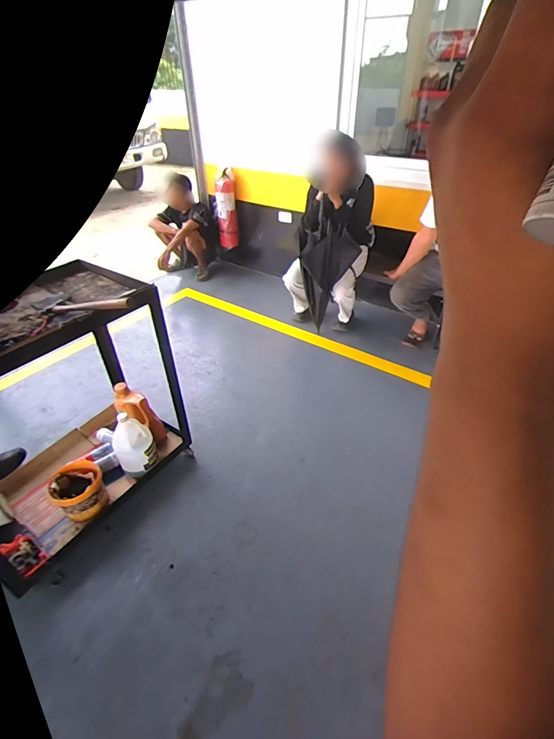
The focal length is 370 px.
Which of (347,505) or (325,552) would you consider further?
(347,505)

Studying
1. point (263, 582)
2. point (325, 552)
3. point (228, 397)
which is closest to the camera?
point (263, 582)

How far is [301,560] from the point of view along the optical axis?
1.295 meters

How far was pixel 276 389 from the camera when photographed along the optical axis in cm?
198.4

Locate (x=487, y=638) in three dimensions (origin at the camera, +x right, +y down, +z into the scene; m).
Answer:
(0.092, 0.117, 0.163)

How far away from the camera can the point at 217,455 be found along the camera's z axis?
1596 millimetres

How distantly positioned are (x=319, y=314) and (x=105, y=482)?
4.612 ft

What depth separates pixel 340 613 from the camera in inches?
47.71

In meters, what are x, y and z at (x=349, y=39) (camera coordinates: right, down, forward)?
(0.381, -1.744, 1.969)

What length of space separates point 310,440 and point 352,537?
45.8 centimetres

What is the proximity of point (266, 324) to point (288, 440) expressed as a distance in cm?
96.7

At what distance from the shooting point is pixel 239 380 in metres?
2.038

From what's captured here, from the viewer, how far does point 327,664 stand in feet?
3.580

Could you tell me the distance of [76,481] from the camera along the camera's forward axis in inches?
52.58

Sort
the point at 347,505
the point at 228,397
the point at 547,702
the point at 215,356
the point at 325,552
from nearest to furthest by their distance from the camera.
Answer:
the point at 547,702
the point at 325,552
the point at 347,505
the point at 228,397
the point at 215,356

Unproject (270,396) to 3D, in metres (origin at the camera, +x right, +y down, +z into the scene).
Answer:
(-0.032, 0.141, 1.953)

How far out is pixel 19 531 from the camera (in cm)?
128.0

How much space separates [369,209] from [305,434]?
1283 millimetres

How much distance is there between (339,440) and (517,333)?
1.651 meters

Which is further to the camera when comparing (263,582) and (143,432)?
(143,432)

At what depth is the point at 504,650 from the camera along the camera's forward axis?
0.165 m

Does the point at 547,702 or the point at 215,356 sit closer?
the point at 547,702

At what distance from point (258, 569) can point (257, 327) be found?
1.520 metres
